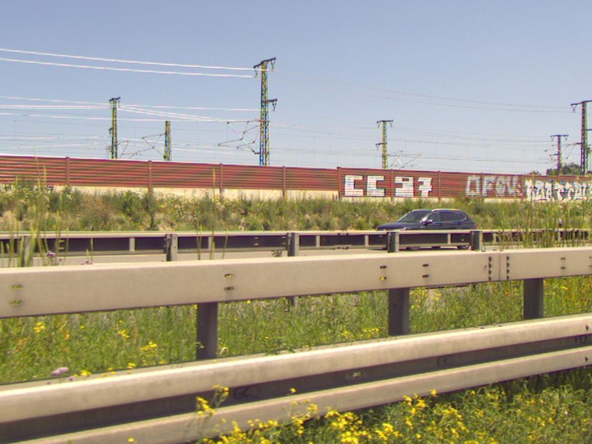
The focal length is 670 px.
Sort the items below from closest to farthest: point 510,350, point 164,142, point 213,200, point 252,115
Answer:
point 510,350
point 213,200
point 252,115
point 164,142

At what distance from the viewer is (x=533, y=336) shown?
438 centimetres

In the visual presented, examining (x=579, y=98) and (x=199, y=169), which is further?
(x=579, y=98)

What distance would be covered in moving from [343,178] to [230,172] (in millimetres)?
9635

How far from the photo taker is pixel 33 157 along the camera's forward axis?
114ft

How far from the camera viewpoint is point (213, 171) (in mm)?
41738

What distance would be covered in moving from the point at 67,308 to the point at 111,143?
7321 cm

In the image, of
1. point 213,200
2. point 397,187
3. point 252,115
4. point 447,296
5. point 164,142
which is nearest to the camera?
point 447,296

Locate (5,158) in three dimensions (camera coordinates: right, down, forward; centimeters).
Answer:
(-1507, -317, 3357)

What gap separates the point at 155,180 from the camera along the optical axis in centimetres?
3911

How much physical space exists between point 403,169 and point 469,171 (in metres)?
7.35

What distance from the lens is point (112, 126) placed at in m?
72.8

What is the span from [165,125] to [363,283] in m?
59.4

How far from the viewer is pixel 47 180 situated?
1378 inches

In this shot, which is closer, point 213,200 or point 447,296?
point 447,296

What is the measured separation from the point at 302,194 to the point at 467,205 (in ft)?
50.3

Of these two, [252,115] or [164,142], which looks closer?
[252,115]

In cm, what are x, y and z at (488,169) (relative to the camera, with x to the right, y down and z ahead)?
(1587, -430, 5799)

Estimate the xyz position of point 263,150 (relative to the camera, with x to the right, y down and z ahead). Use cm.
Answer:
(-274, -570, 5552)

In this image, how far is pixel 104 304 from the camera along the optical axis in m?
2.81

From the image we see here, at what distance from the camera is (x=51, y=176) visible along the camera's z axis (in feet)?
115

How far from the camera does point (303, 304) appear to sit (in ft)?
16.0

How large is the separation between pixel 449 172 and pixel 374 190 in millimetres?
8061
